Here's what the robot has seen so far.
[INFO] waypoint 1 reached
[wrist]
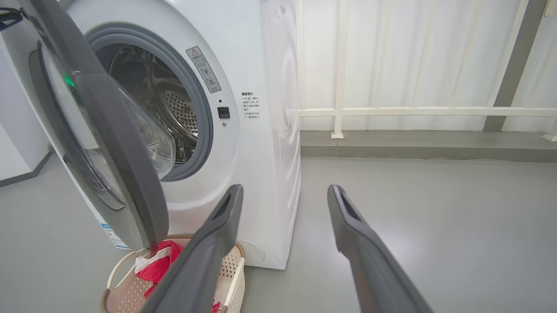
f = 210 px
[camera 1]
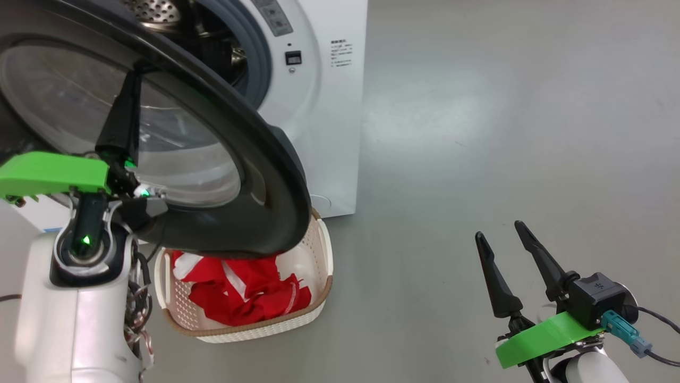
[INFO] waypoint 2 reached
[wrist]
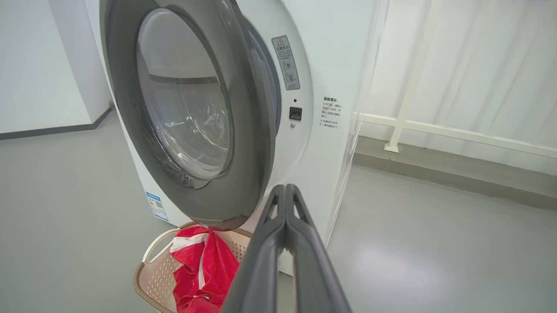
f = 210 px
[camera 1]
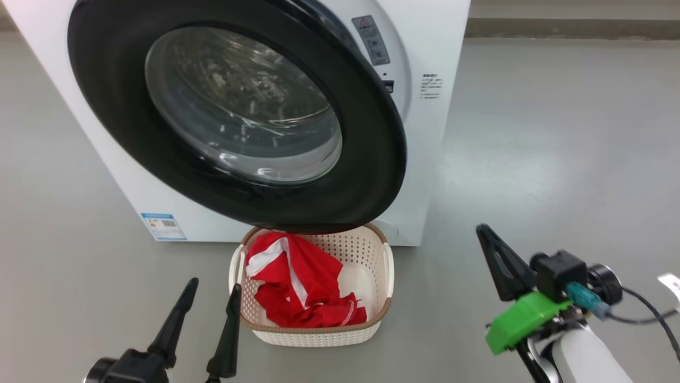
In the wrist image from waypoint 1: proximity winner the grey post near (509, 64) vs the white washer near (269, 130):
The white washer
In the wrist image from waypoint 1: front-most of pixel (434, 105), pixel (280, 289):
Pixel (280, 289)
